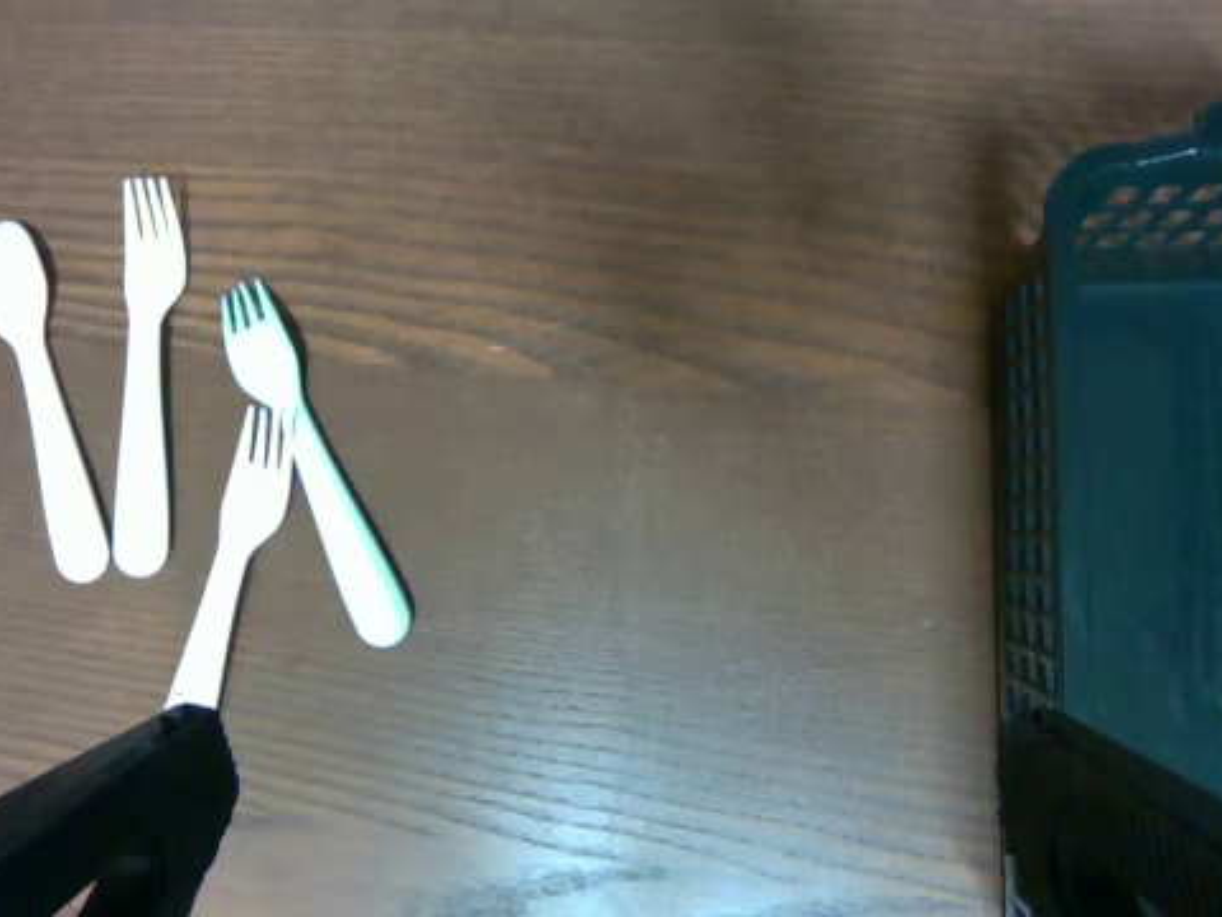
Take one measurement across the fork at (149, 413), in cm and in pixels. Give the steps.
Actual span ≈ 16.7 cm
Endpoints: (145, 574), (156, 180)
Span in the image = sqrt((156 - 145)^2 + (574 - 180)^2) = 394 px
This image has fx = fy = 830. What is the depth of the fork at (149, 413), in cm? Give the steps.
Distance = focal length * actual span / span in the image = 830 * 16.7 / 394 = 35.2 cm
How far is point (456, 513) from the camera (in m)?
0.33
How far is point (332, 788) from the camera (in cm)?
32.1
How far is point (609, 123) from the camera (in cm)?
33.5
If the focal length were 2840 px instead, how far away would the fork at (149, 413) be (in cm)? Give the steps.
Distance = focal length * actual span / span in the image = 2840 * 16.7 / 394 = 120.4 cm
